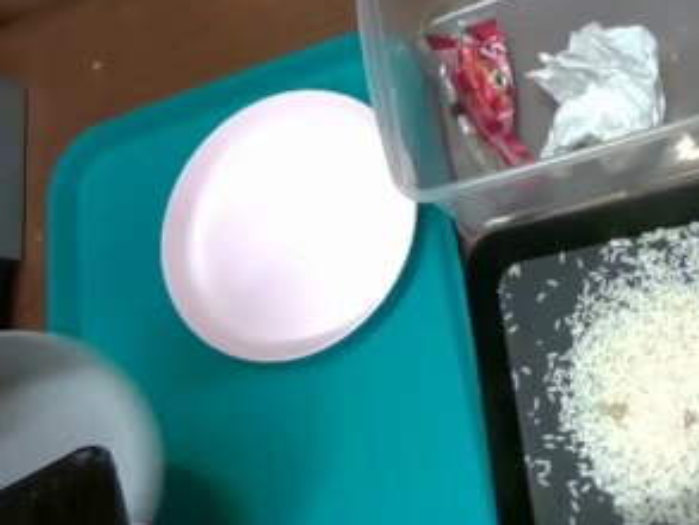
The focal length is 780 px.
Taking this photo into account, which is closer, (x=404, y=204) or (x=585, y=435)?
(x=585, y=435)

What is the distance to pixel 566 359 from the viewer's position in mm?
443

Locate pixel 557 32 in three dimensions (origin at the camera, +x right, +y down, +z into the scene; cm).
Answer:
(13.7, -15.3, 49.1)

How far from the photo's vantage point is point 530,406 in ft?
1.465

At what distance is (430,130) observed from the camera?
1.541 ft

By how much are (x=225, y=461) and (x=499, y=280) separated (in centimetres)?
21.1

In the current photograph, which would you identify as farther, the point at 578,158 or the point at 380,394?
the point at 380,394

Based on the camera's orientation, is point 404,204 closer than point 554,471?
No

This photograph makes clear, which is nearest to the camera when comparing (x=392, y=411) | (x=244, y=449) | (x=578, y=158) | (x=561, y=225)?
(x=578, y=158)

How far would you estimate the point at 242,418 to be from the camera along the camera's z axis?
0.527 metres

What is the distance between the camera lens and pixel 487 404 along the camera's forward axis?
442 millimetres

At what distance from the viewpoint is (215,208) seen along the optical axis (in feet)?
1.871

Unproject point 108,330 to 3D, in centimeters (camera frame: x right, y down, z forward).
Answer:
(-16.6, 4.7, 59.2)

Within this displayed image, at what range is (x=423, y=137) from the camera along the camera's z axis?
0.457 metres

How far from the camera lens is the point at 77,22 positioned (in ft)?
2.286

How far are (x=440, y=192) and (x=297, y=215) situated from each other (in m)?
0.169

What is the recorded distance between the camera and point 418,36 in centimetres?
50.0

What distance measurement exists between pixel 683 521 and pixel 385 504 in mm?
171

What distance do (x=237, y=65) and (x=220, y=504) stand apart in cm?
31.6

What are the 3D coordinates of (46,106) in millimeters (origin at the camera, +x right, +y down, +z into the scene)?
(-245, -131, 685)

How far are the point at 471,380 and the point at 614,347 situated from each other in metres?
0.088

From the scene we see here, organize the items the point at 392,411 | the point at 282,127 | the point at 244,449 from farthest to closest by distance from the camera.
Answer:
the point at 282,127 > the point at 244,449 > the point at 392,411

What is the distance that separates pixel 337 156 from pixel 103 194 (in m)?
0.197
